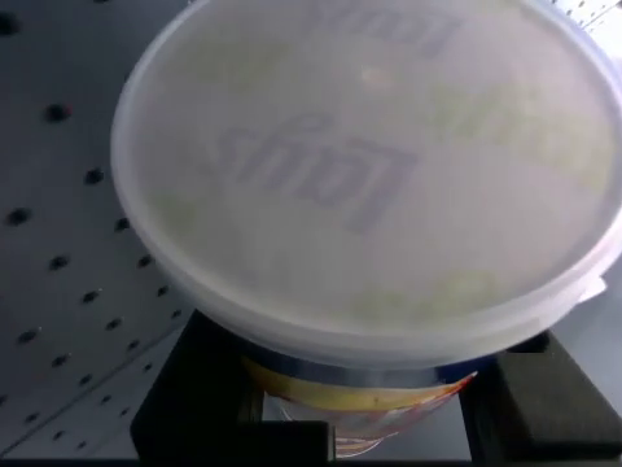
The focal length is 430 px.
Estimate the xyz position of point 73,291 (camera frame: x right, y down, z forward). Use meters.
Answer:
(-0.099, 0.024, 0.178)

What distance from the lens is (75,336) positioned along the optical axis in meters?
0.19

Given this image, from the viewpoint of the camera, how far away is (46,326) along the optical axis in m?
0.18

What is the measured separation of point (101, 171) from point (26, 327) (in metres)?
0.07

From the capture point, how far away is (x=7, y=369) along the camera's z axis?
0.574 feet

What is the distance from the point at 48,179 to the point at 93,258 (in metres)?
0.04

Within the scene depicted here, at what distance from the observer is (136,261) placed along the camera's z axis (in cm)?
19.3

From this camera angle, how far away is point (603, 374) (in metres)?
0.24

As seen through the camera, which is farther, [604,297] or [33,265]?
[604,297]

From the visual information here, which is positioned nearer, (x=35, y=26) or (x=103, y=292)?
(x=35, y=26)

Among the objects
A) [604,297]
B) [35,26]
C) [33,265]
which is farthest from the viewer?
[604,297]

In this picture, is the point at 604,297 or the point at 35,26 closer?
the point at 35,26

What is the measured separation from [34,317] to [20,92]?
0.09 m

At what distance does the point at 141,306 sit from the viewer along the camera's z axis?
0.684 ft

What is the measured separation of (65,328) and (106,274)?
2.9 cm

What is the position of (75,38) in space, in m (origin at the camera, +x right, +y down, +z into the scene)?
(-0.072, -0.060, 0.131)

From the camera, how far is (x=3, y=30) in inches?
4.70

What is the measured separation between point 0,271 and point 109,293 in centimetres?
4.5

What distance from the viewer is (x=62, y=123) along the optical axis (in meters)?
0.14

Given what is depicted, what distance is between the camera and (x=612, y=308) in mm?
274

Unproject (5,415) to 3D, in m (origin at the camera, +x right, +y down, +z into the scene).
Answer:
(-0.133, 0.080, 0.185)

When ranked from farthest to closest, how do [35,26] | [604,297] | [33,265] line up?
[604,297], [33,265], [35,26]

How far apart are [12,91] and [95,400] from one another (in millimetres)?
158
